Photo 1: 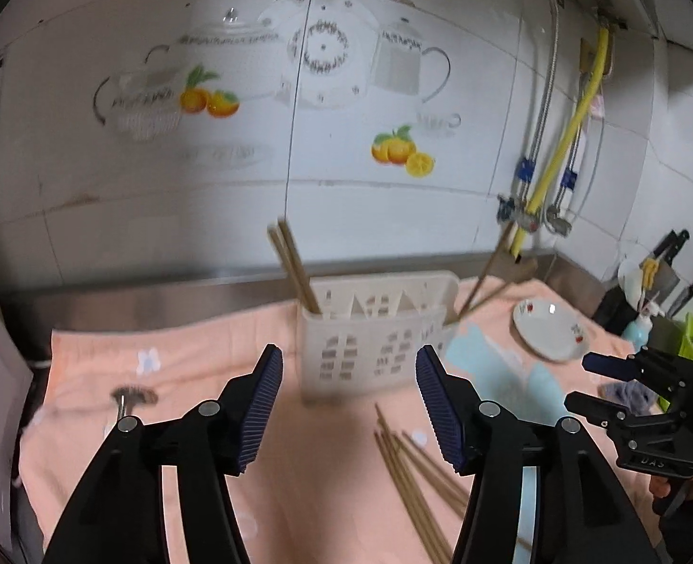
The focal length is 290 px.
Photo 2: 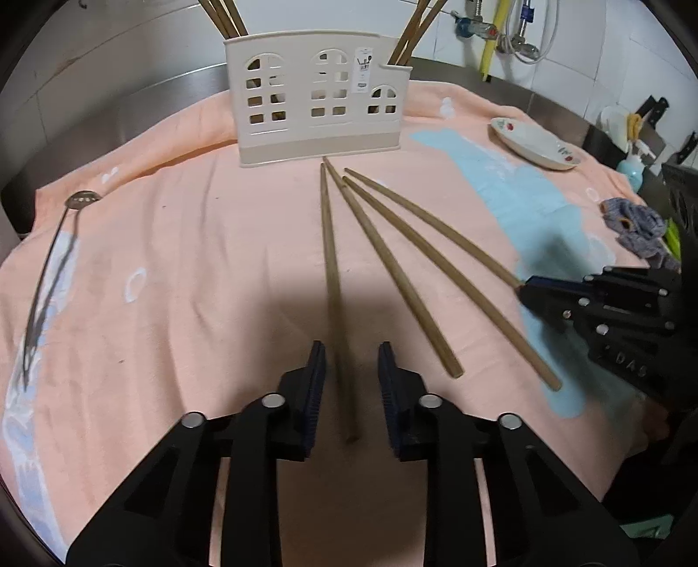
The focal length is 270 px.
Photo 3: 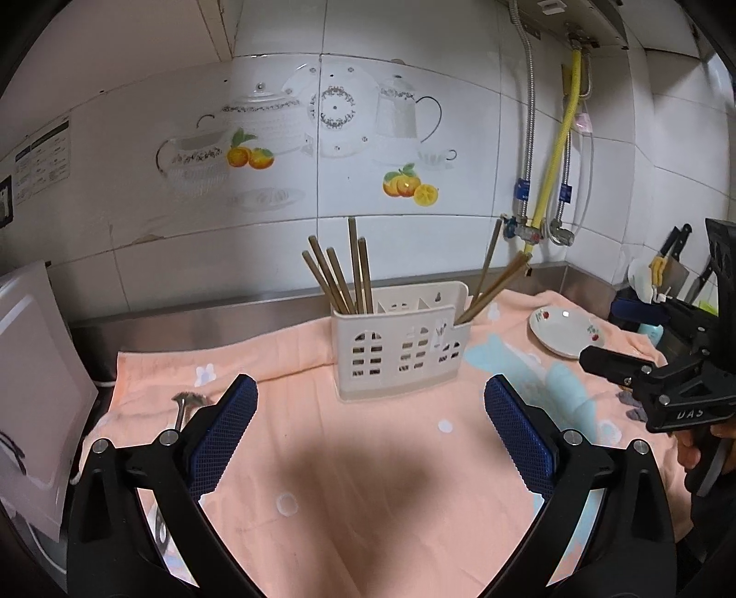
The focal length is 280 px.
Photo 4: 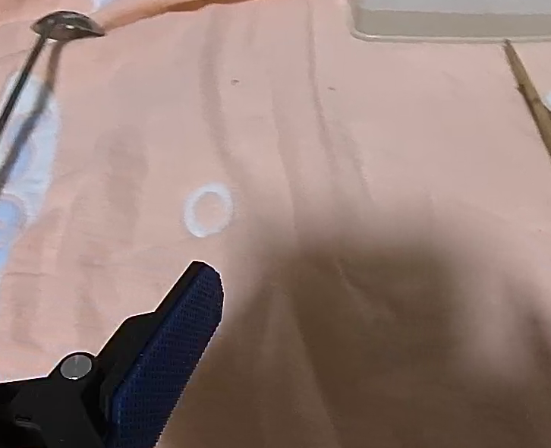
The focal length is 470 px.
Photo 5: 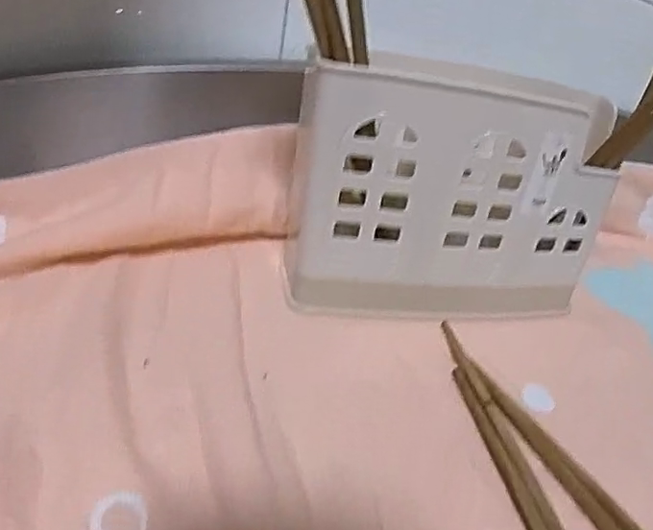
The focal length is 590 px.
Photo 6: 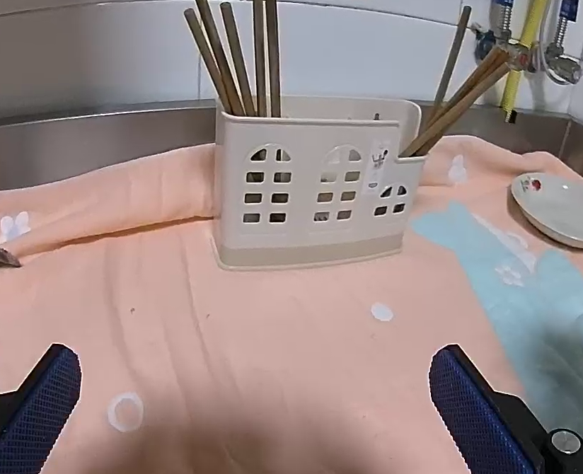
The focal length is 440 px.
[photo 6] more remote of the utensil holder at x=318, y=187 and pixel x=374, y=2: Pixel x=374, y=2.
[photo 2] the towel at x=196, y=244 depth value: 17.3 centimeters.
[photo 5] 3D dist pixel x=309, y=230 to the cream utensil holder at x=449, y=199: 7.6 centimeters.
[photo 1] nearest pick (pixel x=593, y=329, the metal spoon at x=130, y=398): The metal spoon at x=130, y=398.
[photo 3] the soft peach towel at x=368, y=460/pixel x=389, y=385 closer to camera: The soft peach towel at x=368, y=460.
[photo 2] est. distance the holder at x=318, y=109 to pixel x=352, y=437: 27.1 centimeters.
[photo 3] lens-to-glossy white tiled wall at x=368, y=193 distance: 40.2 centimeters.
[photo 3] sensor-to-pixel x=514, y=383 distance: 40.5 centimeters.
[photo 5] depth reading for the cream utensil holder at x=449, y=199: 31.1 centimeters.
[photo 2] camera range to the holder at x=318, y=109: 22.6 centimeters.
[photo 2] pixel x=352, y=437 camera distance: 10.5 centimeters.
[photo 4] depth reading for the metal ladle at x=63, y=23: 28.1 centimeters.
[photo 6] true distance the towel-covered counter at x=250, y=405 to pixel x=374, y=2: 42.8 centimeters.
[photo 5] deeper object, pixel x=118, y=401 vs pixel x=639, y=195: Pixel x=639, y=195.
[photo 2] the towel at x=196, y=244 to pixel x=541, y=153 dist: 54.7 centimeters.
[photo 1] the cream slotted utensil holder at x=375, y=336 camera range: 28.5 centimeters.
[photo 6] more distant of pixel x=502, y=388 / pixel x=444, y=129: Pixel x=444, y=129.
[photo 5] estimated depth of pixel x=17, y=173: 36.0 centimeters.
